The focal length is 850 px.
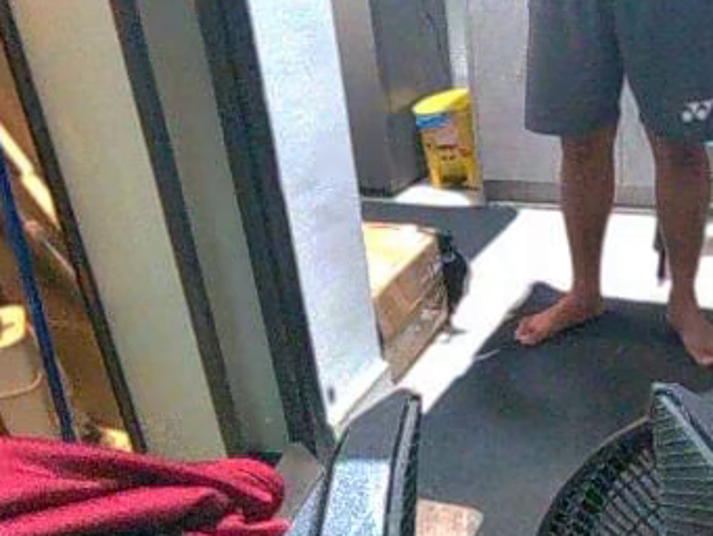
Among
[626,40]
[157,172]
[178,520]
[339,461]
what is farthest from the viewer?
[626,40]

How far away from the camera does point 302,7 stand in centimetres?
130.3

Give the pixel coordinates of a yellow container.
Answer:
[450,137]

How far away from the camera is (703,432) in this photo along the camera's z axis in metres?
0.092

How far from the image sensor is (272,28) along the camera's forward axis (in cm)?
125.1

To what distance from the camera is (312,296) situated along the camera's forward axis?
1375 mm

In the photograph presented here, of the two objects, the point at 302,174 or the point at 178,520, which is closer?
the point at 178,520

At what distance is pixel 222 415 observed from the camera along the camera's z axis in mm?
1267

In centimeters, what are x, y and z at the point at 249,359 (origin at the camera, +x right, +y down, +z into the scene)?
(-16.1, 14.0, 133.1)

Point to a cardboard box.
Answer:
[402, 277]

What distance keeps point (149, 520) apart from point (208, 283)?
97.4 cm

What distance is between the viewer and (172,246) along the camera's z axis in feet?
3.846

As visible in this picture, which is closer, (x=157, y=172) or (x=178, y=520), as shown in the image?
(x=178, y=520)

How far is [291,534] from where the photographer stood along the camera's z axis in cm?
7.9

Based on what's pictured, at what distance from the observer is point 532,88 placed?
5.274 ft

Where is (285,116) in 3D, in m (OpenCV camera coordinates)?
(-0.102, -0.224, 1.287)

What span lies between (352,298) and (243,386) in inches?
10.08

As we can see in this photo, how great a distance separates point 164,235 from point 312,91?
1.048ft

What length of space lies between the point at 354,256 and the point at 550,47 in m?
0.525
